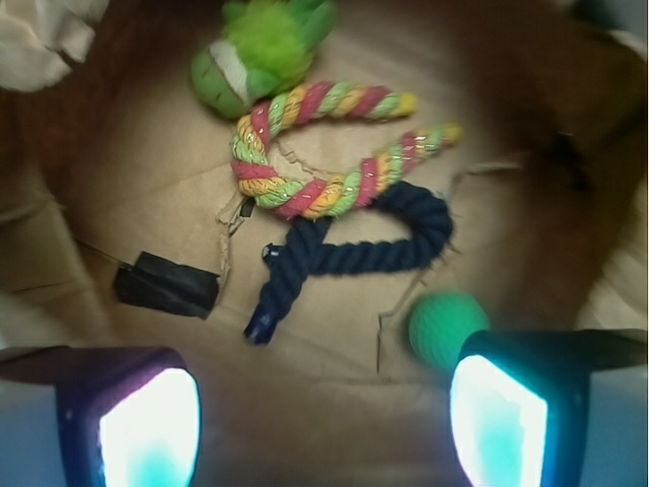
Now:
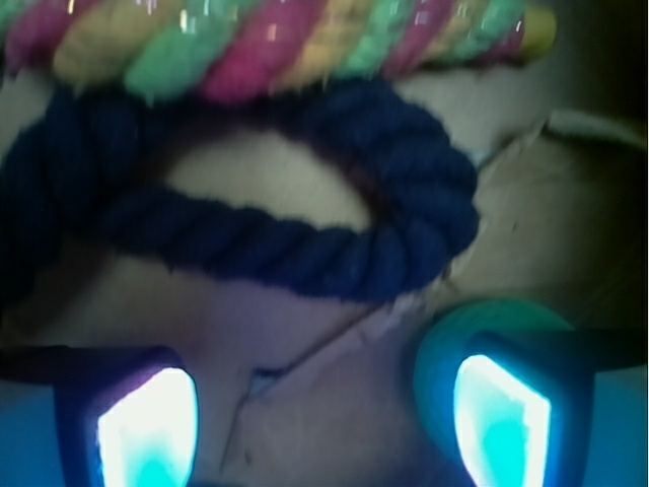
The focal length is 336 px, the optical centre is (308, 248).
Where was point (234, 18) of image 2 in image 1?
[358, 188]
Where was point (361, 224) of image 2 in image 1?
[406, 236]
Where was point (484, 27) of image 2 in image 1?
[432, 146]
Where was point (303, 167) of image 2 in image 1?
[375, 220]
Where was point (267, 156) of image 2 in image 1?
[359, 220]
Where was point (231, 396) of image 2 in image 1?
[373, 330]
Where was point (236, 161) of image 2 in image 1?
[347, 226]
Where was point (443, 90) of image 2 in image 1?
[423, 169]
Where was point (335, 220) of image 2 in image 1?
[397, 237]
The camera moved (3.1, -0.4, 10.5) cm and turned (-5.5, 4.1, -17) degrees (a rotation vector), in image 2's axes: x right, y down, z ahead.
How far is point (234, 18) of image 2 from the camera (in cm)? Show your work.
In image 1: (358, 188)
Lens distortion: too large to triangulate
Depth by eye ≈ 4.3 cm
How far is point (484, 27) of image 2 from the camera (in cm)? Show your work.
In image 1: (432, 146)
Lens distortion: too large to triangulate
Depth by eye ≈ 6.4 cm
